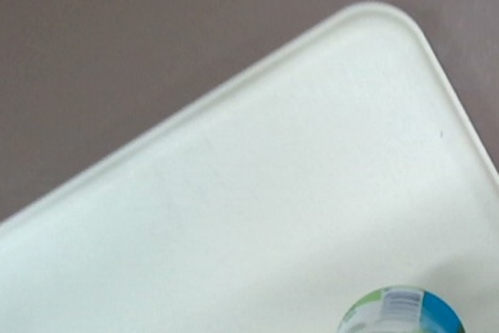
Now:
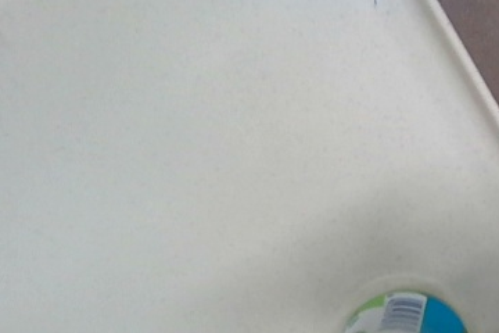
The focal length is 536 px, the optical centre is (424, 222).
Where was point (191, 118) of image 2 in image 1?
[325, 197]
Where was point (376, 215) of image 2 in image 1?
[435, 261]
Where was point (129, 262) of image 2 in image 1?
[279, 283]
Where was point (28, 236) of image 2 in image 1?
[216, 263]
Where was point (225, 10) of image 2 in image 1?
[349, 134]
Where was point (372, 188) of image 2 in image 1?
[433, 244]
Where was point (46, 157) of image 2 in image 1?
[231, 216]
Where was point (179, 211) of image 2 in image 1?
[313, 253]
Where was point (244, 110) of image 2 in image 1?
[358, 194]
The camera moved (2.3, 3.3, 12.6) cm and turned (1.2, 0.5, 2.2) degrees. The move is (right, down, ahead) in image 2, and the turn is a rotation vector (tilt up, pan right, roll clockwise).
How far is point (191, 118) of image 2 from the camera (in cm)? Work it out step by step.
Match in image 1: (325, 197)
Lens distortion: small
Corrected for the turn = (325, 197) rotated by (-1.2, -0.5, -2.2) degrees = (320, 212)
Shift in x = 320 - 191 = 129 px
Pixels from centre = 320 - 424 = -104 px
Depth = (focal length * move right - pixels from centre * move ahead) / shift = (536 * 2.3 - (-104) * 12.6) / 129 = (1232.8 - (-1310.4)) / 129 = 2543.2 / 129 = 19.7 cm
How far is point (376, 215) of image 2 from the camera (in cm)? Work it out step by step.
Match in image 1: (435, 261)
Lens distortion: small
Corrected for the turn = (435, 261) rotated by (-1.2, -0.5, -2.2) degrees = (432, 272)
Shift in y = 272 - 215 = 57 px
Pixels from centre = 272 - 222 = 50 px
Depth = (focal length * move down - pixels from centre * move ahead) / shift = (536 * 3.3 - 50 * 12.6) / 57 = (1768.8 - 630) / 57 = 1138.8 / 57 = 20.0 cm
